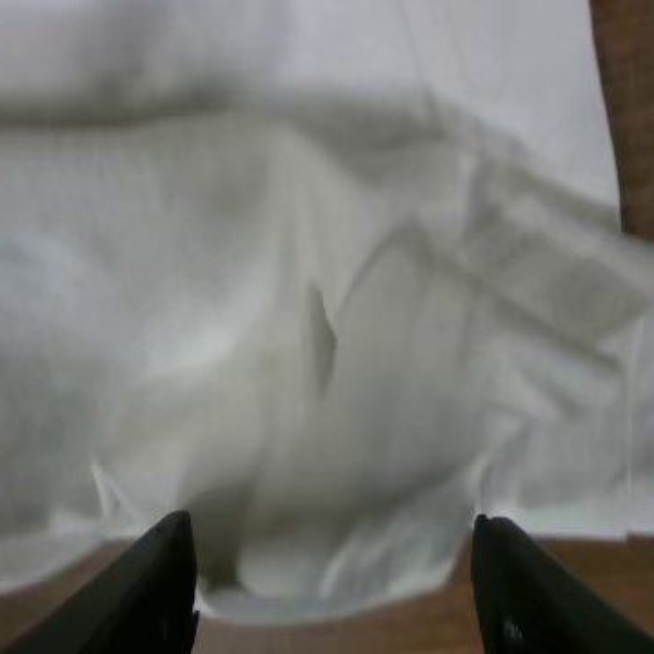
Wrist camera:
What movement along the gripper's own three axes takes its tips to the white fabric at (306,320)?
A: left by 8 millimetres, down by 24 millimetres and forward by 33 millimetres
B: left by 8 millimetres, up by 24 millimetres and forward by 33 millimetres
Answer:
B
